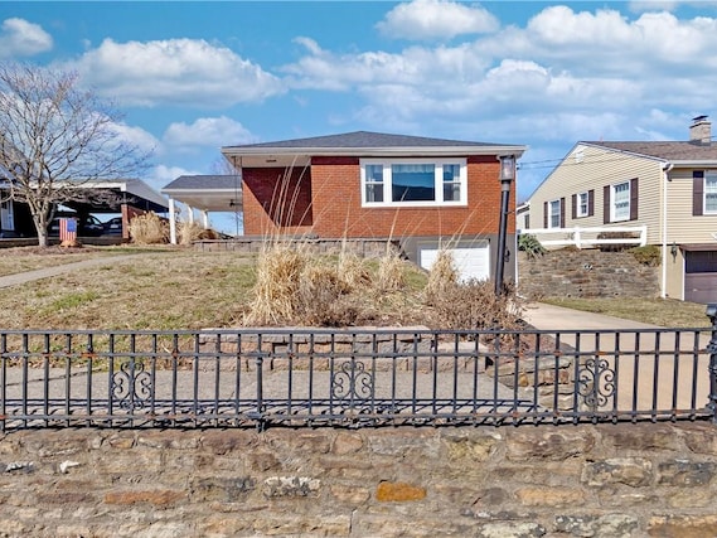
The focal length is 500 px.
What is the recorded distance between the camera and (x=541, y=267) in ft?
55.0

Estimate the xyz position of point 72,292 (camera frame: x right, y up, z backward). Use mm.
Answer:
(-3572, -298, -6249)

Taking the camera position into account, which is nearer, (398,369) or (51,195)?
(398,369)

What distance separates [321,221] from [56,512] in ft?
40.5

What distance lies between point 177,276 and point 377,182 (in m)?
8.45

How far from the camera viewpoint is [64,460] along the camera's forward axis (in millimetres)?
2723

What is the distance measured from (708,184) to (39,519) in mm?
20873

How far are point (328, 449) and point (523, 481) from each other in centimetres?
109

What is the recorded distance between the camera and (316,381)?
411 cm

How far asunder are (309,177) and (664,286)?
12.7m

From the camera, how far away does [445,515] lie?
271cm

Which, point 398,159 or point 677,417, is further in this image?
point 398,159

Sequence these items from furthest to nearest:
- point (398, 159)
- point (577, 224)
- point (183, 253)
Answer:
point (577, 224), point (398, 159), point (183, 253)

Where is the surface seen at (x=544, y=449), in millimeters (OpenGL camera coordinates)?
(1028, -993, -2742)

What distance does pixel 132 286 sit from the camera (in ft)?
21.5

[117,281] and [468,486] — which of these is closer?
[468,486]

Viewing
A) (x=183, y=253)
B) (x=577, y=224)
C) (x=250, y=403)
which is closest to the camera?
(x=250, y=403)

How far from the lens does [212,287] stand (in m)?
6.49

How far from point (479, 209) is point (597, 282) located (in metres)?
5.35

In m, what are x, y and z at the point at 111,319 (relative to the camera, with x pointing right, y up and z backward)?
(-2.62, -0.53, -5.31)

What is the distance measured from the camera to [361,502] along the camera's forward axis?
8.88 feet

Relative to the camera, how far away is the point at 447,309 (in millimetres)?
5006

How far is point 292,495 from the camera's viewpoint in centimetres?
271
